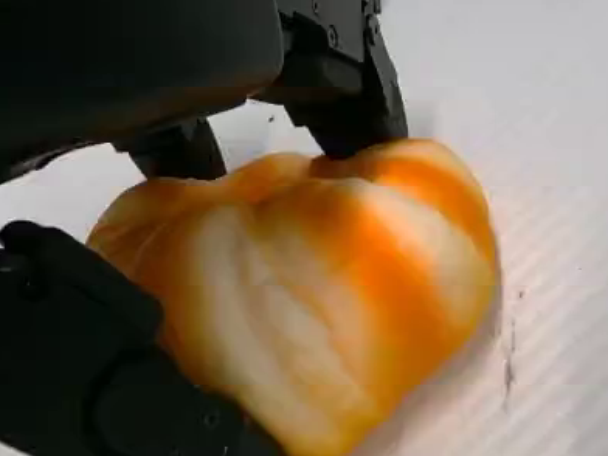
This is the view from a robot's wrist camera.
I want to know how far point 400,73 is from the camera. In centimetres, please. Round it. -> 21cm.
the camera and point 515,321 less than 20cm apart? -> Yep.
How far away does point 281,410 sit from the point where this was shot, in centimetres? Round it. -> 11cm.
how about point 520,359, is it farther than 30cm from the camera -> Nope.
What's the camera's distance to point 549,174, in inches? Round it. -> 6in.
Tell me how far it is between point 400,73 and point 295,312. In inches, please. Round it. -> 5in.
